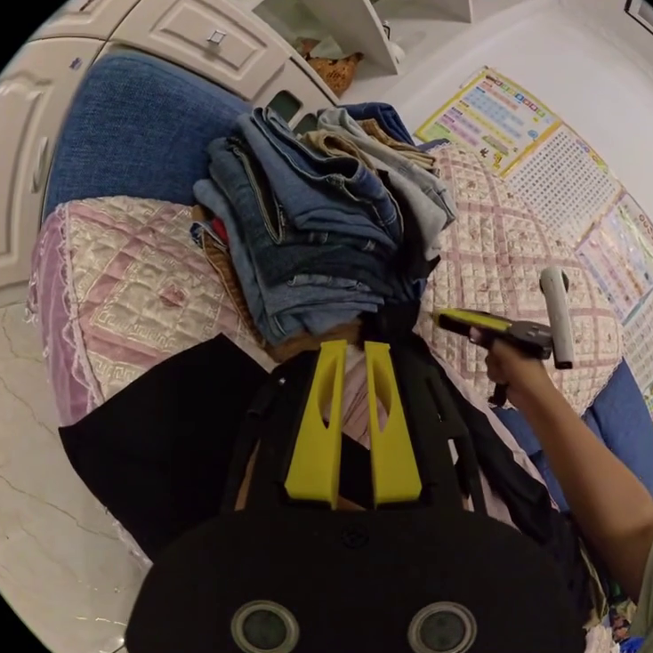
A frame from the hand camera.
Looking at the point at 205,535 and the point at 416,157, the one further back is the point at 416,157.
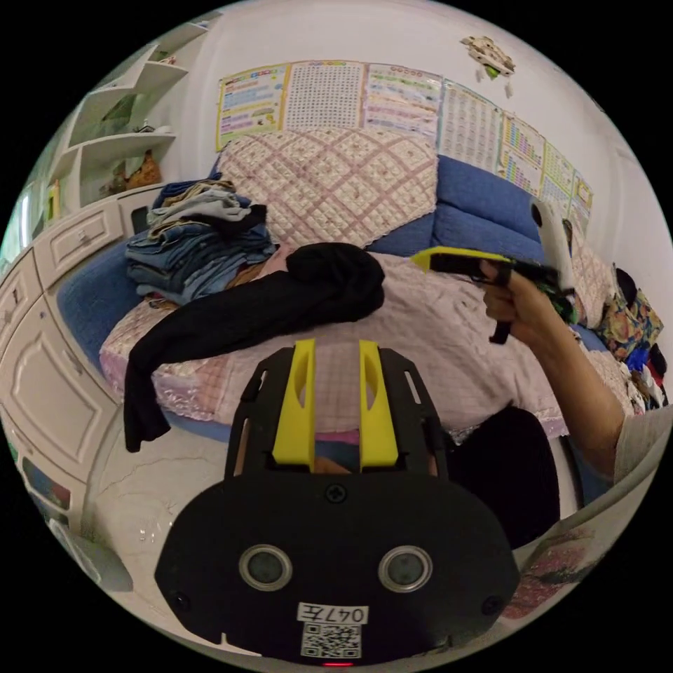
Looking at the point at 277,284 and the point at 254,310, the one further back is the point at 277,284.
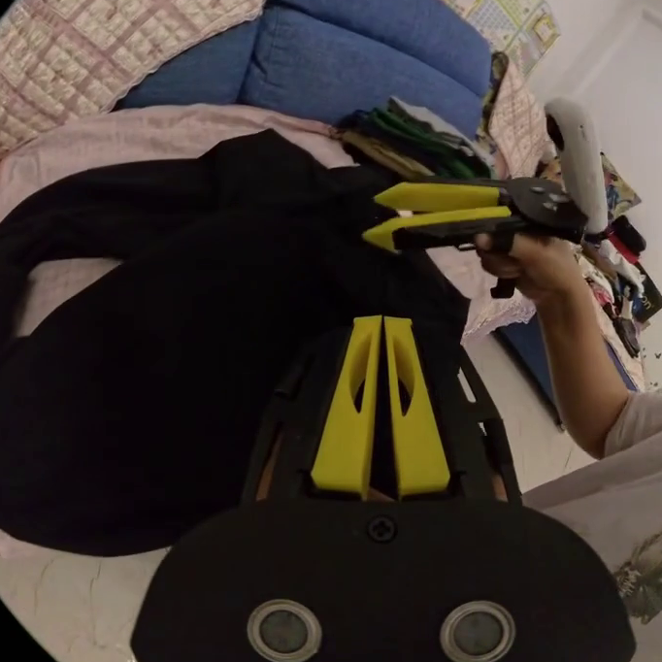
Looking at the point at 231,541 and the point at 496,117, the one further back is the point at 496,117.
